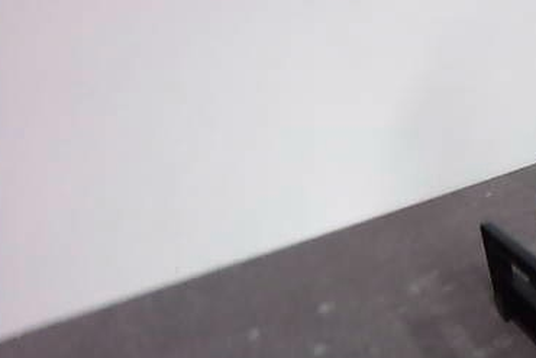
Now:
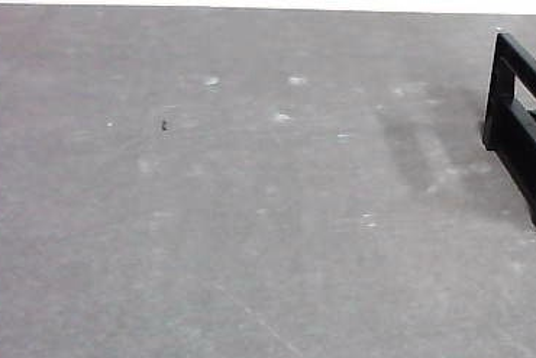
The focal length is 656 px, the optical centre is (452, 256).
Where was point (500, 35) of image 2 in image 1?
[482, 226]
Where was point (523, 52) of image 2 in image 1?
[505, 239]
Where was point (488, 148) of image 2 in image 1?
[506, 319]
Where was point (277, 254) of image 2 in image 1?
out of view
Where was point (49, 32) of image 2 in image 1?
[111, 333]
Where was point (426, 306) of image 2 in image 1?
out of view
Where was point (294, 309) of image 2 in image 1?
out of view
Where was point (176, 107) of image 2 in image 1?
out of view
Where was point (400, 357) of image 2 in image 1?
out of view
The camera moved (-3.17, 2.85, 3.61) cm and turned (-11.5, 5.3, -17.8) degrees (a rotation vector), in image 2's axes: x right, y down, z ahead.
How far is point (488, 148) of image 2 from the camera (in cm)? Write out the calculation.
Same point in image 1: (506, 319)
Lens distortion: small
Corrected for the turn = (506, 319) rotated by (11.5, -5.3, 17.8) degrees = (445, 193)
Parallax in y = 193 - 148 = 45 px
Pixels from centre = 193 - 256 = -63 px
Depth = (focal length · move down - pixels from centre · move ahead) / parallax = (656 · 2.85 - (-63) · 3.61) / 45 = (1869.6 - (-227.43)) / 45 = 2097.03 / 45 = 46.6 cm
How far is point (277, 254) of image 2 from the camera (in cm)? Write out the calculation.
Same point in image 1: out of view, so can't triangulate
Estimated depth ≈ 33.8 cm
